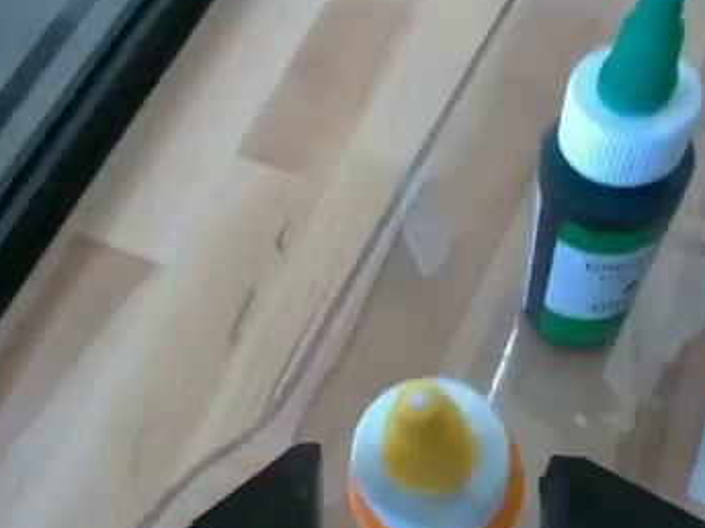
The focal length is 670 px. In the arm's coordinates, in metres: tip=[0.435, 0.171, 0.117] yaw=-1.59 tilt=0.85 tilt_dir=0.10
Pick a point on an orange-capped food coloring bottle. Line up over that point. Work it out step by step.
Orange-capped food coloring bottle: pixel (431, 467)
Going straight down, the gripper lands at: (440, 476)
Offset right in the image ≈ -0.001 m
Offset up in the image ≈ -0.001 m
Image right, in the arm's axes = (cos(yaw), sin(yaw)) = (cos(-1.59), sin(-1.59)) = (-0.019, -1.000)
Image up, in the arm's axes = (-sin(yaw), cos(yaw)) = (1.000, -0.019)
Move = offset right × image right + offset up × image up = -0.001 × (-0.019, -1.000) + (-0.001) × (1.000, -0.019) = (-0.001, 0.001) m
Goal = tip + move = (0.435, 0.171) + (-0.001, 0.001) = (0.434, 0.172) m
Length of the move = √((-0.001)² + 0.001²) = 0.001 m
Lined up to begin with (within 0.02 m)? 0.001 < 0.02, so yes
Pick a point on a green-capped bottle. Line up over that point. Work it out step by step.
Green-capped bottle: pixel (615, 181)
Going straight down, the gripper lands at: (440, 476)
Offset right in the image ≈ 0.040 m
Offset up in the image ≈ 0.065 m
Image right, in the arm's axes = (cos(yaw), sin(yaw)) = (cos(-1.59), sin(-1.59)) = (-0.019, -1.000)
Image up, in the arm's axes = (-sin(yaw), cos(yaw)) = (1.000, -0.019)
Move = offset right × image right + offset up × image up = 0.040 × (-0.019, -1.000) + 0.065 × (1.000, -0.019) = (0.064, -0.041) m
Goal = tip + move = (0.435, 0.171) + (0.064, -0.041) = (0.499, 0.130) m
Length of the move = √(0.064² + (-0.041)²) = 0.076 m
Lined up to begin with (within 0.02 m)? 0.076 ≥ 0.02, so no
